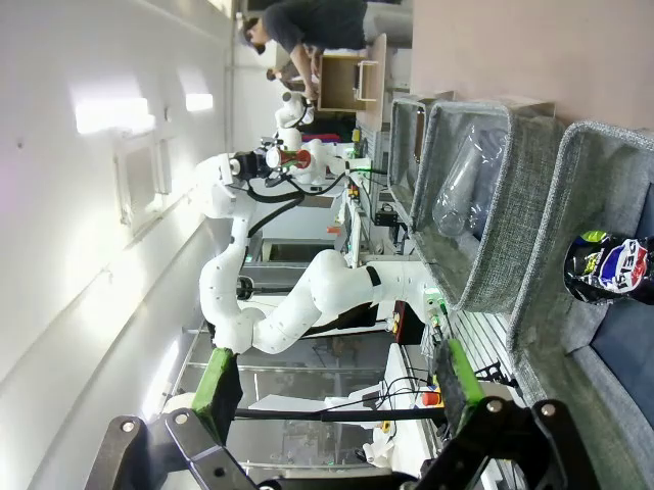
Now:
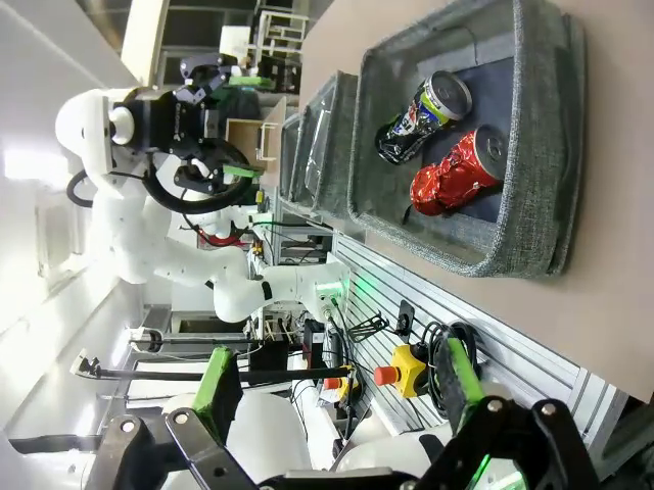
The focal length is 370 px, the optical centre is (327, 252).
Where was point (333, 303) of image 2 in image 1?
[442, 310]
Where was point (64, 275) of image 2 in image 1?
[150, 216]
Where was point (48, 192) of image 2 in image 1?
[127, 138]
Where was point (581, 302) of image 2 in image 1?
out of view
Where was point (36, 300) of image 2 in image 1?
[118, 248]
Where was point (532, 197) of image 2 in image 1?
out of view
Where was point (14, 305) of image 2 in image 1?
[96, 258]
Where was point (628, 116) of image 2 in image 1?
out of view
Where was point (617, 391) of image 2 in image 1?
out of view
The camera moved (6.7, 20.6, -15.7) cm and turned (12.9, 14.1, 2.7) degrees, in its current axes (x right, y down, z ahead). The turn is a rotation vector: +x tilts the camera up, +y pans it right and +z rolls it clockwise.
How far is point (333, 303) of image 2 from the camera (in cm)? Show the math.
Match in image 1: (442, 310)
Lens distortion: small
Without the rotation = (442, 310) rotated by (-12.9, -14.1, -2.7) degrees = (356, 392)
Parallax in y = 392 - 303 = 89 px
Pixels from centre = 392 - 252 = 140 px
Depth = (focal length * move down - pixels from centre * move ahead) / parallax = (370 * 20.6 - 140 * (-15.7)) / 89 = (7622 - (-2198)) / 89 = 9820 / 89 = 110.3 cm
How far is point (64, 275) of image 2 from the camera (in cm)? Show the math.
Match in image 1: (150, 216)
Lens distortion: too large to triangulate
Depth ≈ 270.3 cm
